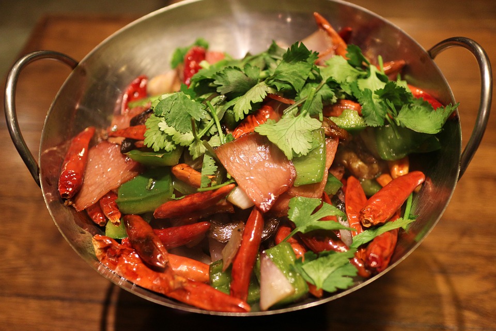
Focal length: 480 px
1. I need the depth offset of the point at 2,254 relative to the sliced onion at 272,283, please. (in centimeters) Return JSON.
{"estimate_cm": 12.4}
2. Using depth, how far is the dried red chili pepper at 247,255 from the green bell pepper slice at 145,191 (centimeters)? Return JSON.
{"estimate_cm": 7.7}
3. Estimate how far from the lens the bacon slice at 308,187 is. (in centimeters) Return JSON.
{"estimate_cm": 27.6}
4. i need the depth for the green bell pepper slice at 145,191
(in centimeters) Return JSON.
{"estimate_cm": 28.8}
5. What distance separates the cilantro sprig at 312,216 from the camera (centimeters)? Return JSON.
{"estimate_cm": 25.8}
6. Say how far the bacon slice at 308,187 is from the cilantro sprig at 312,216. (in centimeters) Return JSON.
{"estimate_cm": 2.3}
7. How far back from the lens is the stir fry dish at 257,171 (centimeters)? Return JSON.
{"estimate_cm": 27.1}
